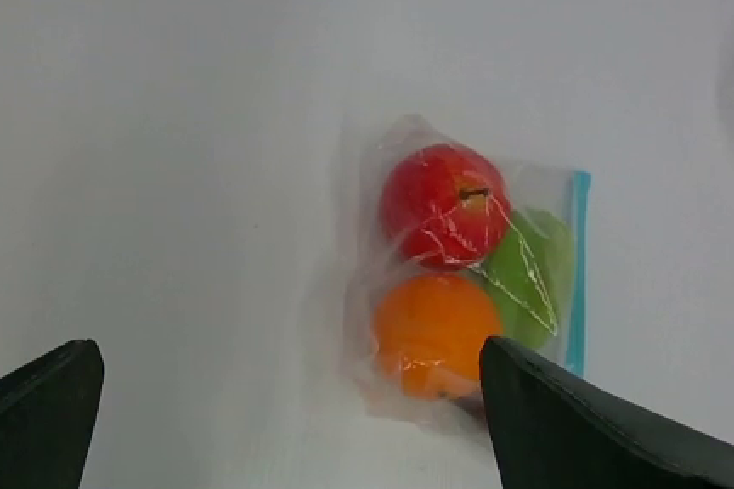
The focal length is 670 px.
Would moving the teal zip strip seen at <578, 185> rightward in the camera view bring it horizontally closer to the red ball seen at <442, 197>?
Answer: no
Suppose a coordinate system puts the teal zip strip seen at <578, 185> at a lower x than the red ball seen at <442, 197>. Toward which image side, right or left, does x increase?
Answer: left
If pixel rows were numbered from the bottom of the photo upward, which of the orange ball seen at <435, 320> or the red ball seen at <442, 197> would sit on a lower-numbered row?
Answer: the orange ball
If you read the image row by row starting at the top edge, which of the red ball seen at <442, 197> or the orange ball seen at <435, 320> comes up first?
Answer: the red ball
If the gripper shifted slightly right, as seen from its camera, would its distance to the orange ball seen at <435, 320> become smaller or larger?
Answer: smaller
